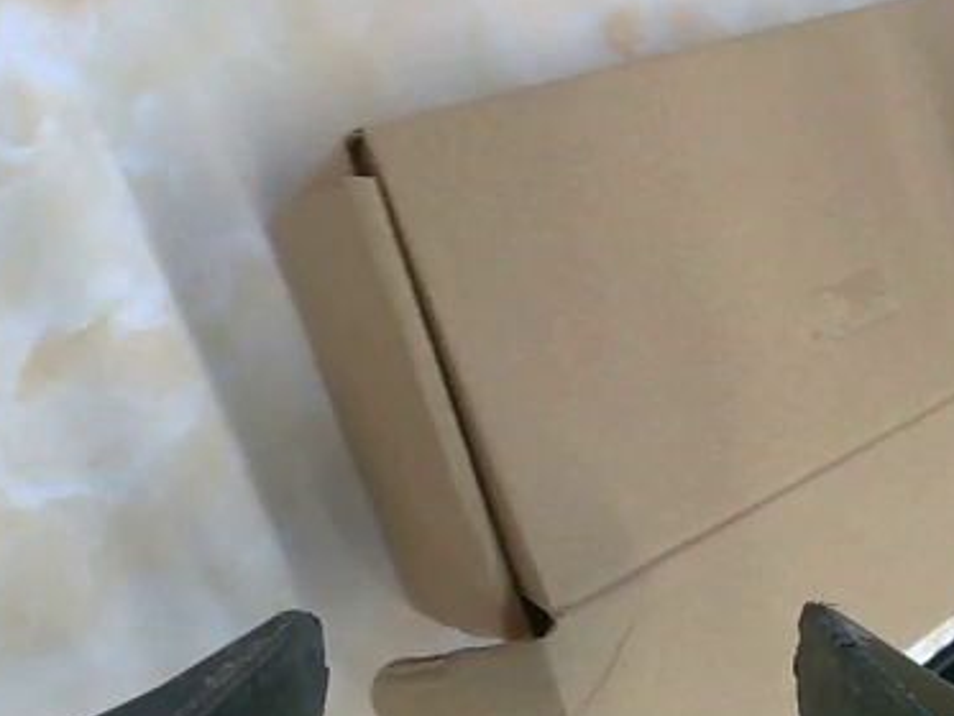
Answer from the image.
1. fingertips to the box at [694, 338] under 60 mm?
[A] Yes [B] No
B
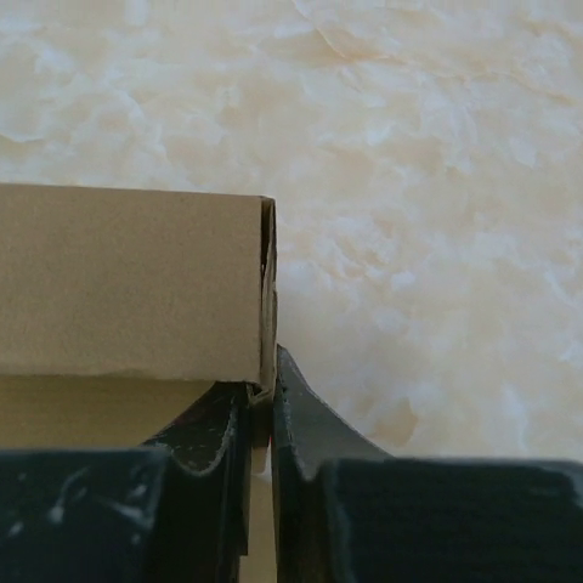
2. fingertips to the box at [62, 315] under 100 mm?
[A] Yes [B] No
A
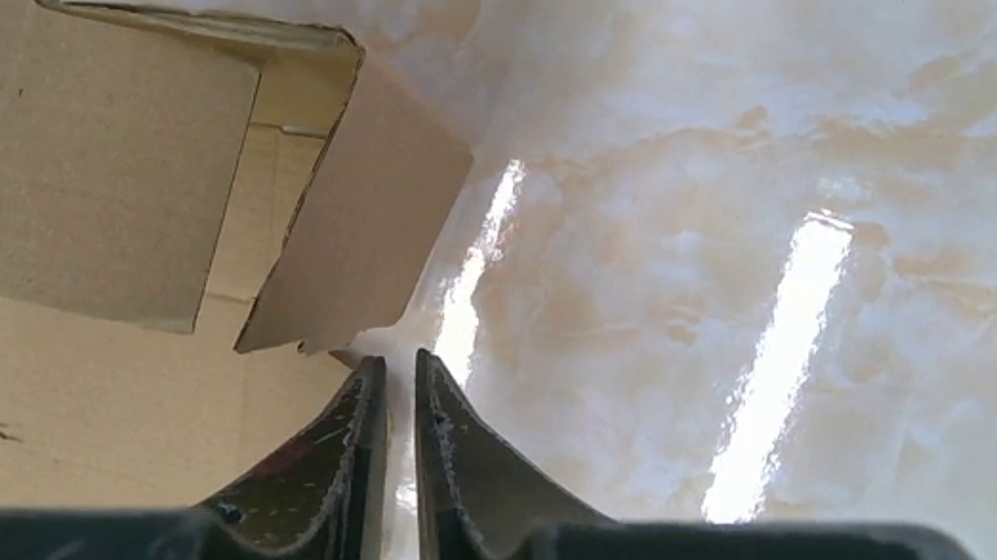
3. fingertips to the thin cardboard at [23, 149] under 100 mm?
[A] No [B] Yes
B
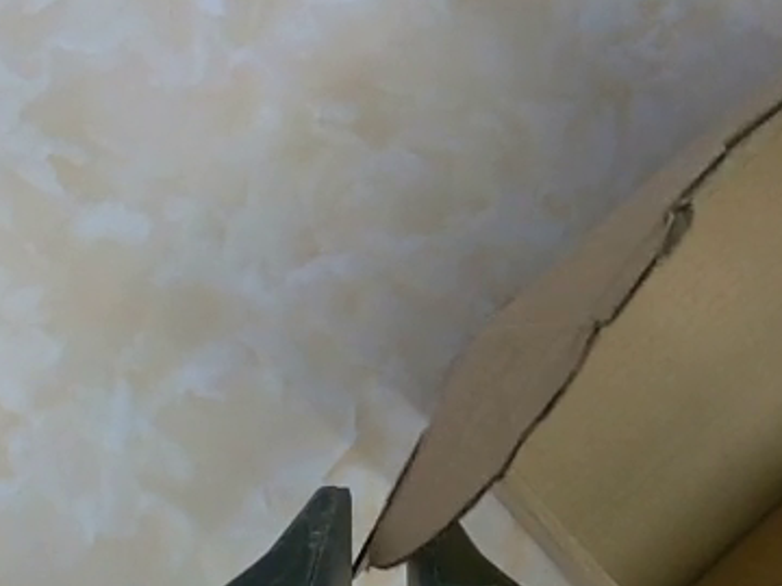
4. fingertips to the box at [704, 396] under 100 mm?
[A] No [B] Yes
A
